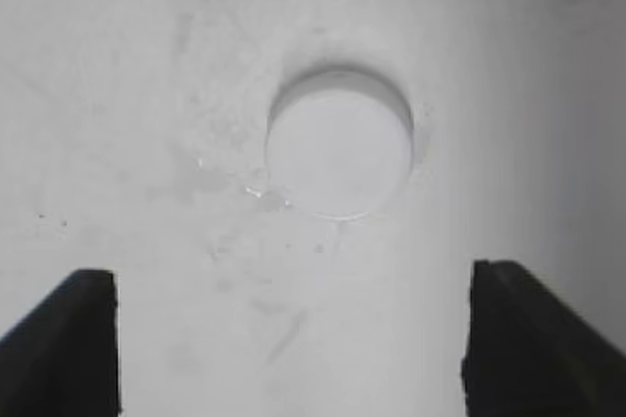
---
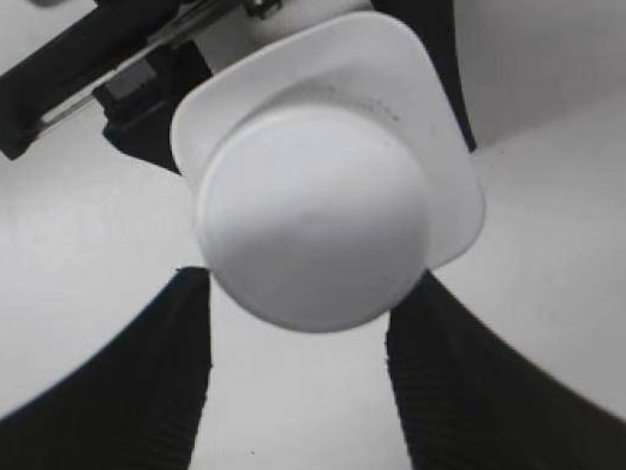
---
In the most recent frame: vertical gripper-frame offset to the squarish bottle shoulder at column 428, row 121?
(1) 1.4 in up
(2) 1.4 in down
(1) 1.4 in up

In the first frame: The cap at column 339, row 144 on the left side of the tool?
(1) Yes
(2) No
(2) No

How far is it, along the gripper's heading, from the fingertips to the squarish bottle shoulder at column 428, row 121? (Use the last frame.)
0.4 in

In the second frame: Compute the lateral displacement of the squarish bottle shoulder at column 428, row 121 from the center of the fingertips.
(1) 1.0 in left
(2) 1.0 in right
(2) 1.0 in right

